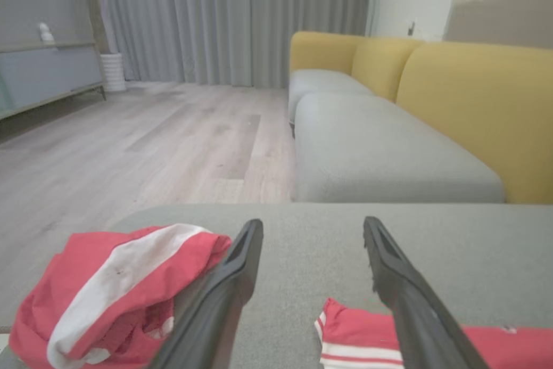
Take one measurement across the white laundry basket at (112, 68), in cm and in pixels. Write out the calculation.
True size ≈ 36.2 cm
Edge pixels: (111, 54), (115, 91)
Size in the image = √((115 − 111)² + (91 − 54)²) = 37 px
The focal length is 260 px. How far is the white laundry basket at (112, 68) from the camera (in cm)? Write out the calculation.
Distance = focal length × true size / size in the image = 260 × 36.2 / 37 = 254.4 cm
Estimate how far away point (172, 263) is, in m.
0.28
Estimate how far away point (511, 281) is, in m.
0.34
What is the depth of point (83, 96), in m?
2.49
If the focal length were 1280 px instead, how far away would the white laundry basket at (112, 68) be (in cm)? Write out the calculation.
Distance = focal length × true size / size in the image = 1280 × 36.2 / 37 = 1252.3 cm
